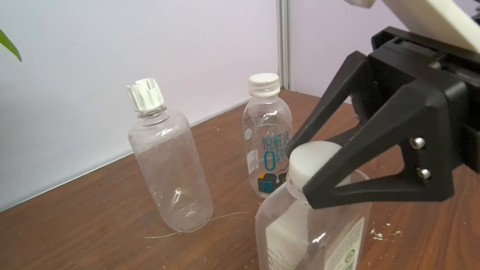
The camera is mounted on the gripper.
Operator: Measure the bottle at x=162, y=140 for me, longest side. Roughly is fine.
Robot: 0.19 metres
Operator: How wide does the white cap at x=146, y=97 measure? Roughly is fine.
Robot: 0.03 metres
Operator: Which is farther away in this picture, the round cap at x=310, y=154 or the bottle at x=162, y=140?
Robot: the bottle
